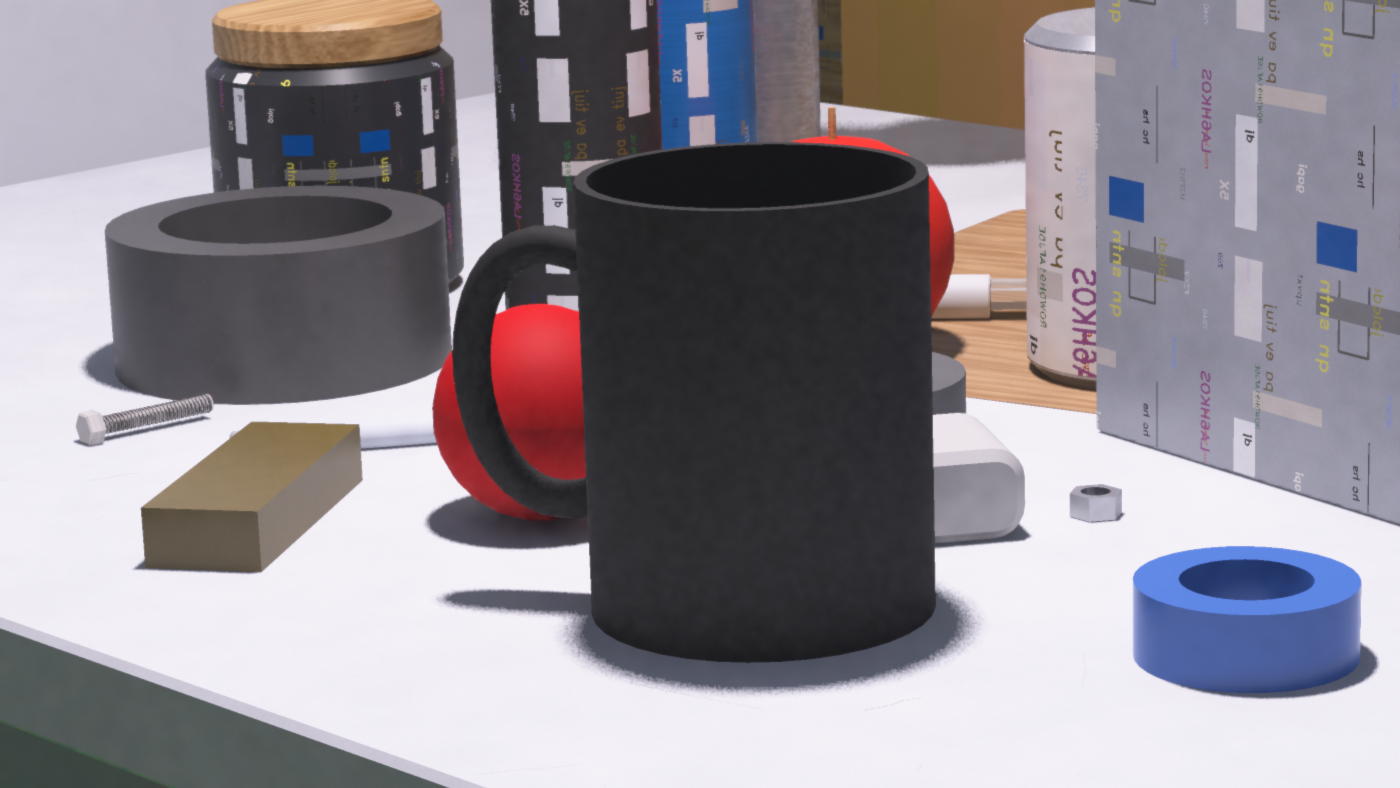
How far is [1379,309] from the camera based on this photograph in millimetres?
919

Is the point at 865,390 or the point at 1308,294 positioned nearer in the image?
the point at 865,390

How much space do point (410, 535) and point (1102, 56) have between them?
0.242 metres

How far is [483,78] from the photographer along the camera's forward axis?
1.639m

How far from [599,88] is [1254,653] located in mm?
367

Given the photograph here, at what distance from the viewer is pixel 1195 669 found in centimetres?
80.8

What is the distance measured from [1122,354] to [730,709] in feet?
0.824

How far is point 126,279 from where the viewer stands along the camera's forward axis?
3.625 ft

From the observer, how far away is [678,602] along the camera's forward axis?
2.752 feet

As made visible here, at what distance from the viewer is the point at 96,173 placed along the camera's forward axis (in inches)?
58.26

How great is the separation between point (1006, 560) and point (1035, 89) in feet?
0.686

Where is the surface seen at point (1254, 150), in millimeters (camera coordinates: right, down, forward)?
(151, -67, 950)

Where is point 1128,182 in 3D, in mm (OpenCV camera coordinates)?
(123, -61, 997)

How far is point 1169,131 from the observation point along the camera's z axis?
0.978 meters

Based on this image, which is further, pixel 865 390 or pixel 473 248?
pixel 473 248

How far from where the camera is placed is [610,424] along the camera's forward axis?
842 mm

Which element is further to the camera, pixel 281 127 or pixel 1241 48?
pixel 281 127
